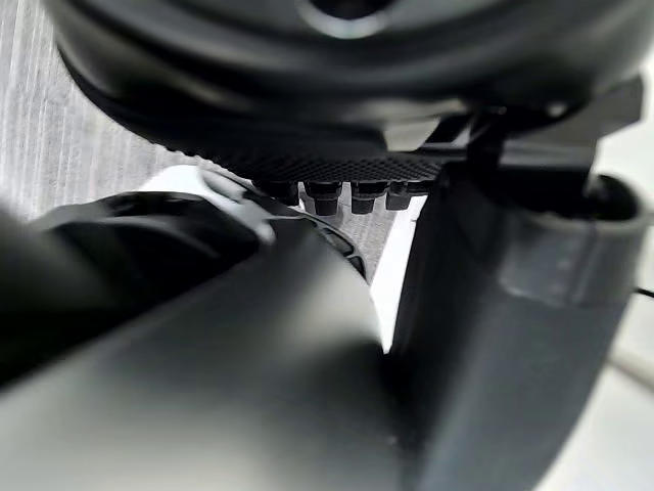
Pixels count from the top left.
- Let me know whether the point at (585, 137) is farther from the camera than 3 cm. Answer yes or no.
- Yes.
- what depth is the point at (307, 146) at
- Approx. 6.2 cm.
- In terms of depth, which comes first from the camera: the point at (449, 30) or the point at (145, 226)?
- The point at (449, 30).
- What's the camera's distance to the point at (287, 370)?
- Approx. 6.3 cm.
